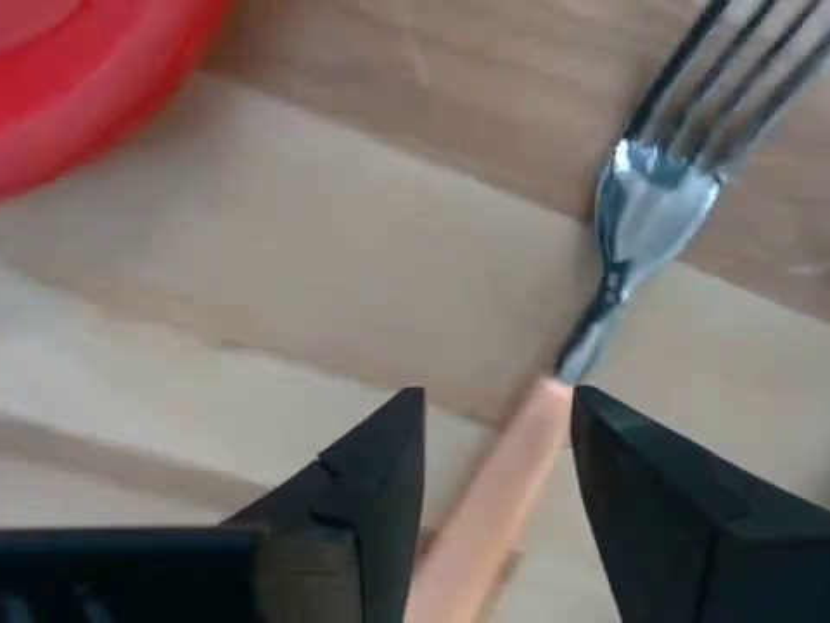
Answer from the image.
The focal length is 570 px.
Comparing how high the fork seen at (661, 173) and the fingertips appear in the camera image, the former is higher.
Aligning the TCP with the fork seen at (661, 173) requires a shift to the right.
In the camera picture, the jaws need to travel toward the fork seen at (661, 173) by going up.
